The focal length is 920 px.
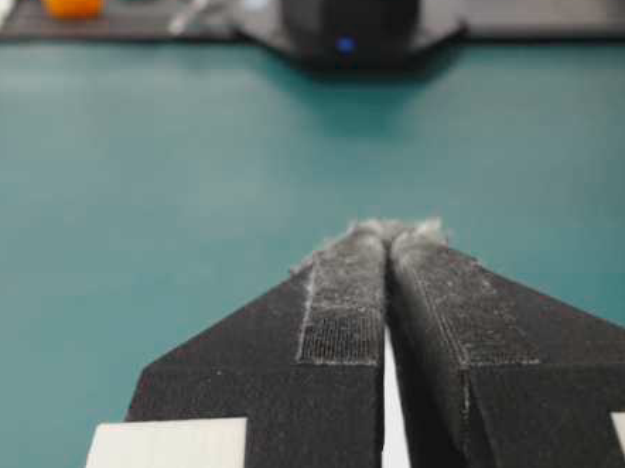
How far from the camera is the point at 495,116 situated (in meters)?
0.698

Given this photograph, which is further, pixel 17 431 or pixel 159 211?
pixel 159 211

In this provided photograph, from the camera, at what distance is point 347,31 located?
2.465 ft

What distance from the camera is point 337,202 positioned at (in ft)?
2.014

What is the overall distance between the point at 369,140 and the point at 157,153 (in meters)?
0.153

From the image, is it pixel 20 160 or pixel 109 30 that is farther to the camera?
pixel 109 30

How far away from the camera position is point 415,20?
0.775 metres

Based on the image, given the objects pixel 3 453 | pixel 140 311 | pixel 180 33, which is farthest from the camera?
pixel 180 33

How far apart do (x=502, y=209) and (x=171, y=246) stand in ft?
0.716

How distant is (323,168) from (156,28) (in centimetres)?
24.5

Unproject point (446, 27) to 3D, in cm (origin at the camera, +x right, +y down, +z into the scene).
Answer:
(11.2, -17.4, 76.8)

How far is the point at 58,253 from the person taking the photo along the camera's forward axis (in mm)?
574

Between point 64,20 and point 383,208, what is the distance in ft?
1.249

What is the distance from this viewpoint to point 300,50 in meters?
0.737

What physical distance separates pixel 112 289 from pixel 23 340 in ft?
0.195

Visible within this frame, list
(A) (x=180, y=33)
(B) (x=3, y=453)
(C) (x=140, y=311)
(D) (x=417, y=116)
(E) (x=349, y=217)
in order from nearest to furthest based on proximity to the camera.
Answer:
(B) (x=3, y=453), (C) (x=140, y=311), (E) (x=349, y=217), (D) (x=417, y=116), (A) (x=180, y=33)

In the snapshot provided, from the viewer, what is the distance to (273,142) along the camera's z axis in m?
0.669

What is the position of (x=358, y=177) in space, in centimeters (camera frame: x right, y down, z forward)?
(3.2, -3.9, 63.7)

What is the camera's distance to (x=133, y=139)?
672mm

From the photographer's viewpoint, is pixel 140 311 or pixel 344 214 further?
pixel 344 214

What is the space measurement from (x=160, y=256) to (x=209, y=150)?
117 mm

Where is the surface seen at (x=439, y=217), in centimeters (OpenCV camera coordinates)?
(8.2, -1.1, 59.6)

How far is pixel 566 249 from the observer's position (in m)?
0.577
